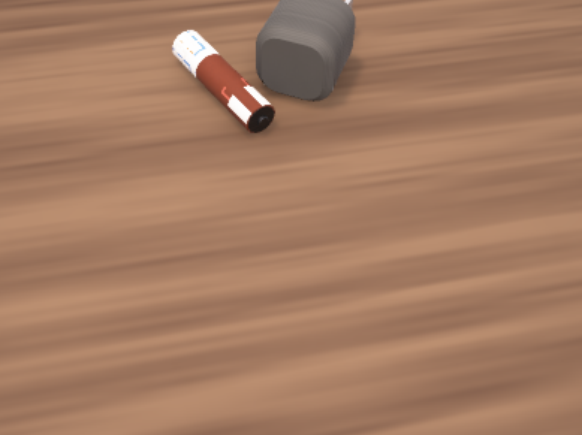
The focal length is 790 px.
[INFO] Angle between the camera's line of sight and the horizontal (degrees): 50 deg
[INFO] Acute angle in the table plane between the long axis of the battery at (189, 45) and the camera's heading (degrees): 39 deg
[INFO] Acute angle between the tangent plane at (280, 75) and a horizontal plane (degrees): 90 deg
